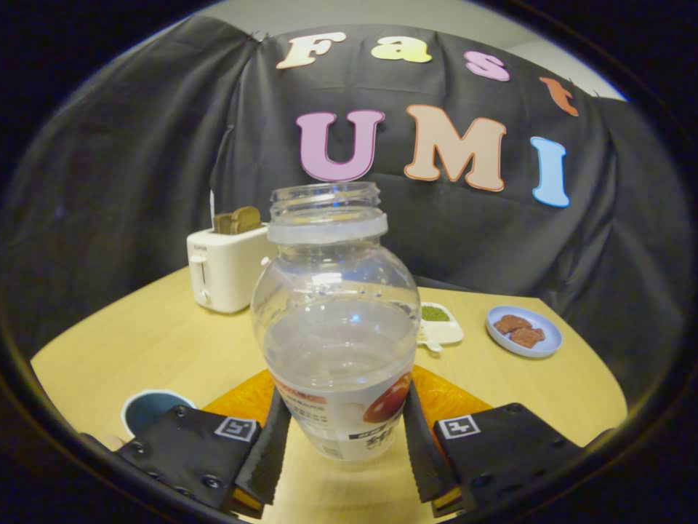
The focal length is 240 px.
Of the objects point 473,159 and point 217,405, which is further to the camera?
point 473,159

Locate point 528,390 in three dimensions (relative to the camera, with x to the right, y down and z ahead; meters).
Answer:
(0.267, 0.214, 0.223)

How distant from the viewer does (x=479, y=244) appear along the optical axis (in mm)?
657

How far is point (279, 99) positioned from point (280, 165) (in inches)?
13.50

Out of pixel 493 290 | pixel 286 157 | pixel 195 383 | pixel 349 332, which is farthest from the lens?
pixel 286 157

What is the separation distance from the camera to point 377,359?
0.074 m

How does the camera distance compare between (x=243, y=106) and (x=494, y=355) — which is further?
(x=243, y=106)

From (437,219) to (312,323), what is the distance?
0.687m

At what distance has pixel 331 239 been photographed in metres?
0.074

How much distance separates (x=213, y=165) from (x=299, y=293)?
3.116ft

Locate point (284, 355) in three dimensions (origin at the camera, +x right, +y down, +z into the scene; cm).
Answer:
(-2.2, 3.7, 7.4)

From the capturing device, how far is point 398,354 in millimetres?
77

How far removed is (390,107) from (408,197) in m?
0.366

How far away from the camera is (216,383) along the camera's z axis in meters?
0.230

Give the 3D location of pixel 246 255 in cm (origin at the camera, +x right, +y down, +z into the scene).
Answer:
(-19.0, -1.5, 41.3)

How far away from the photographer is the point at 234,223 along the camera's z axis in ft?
1.457

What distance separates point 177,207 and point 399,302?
88.4cm

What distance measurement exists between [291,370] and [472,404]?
0.082 meters

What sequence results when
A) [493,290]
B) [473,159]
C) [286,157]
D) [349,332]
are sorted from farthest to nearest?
[286,157] > [493,290] > [473,159] > [349,332]

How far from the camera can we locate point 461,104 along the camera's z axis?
549 millimetres

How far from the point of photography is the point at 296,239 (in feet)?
0.245

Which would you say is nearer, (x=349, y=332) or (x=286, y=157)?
(x=349, y=332)

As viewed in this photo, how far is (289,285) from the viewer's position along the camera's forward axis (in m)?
0.078
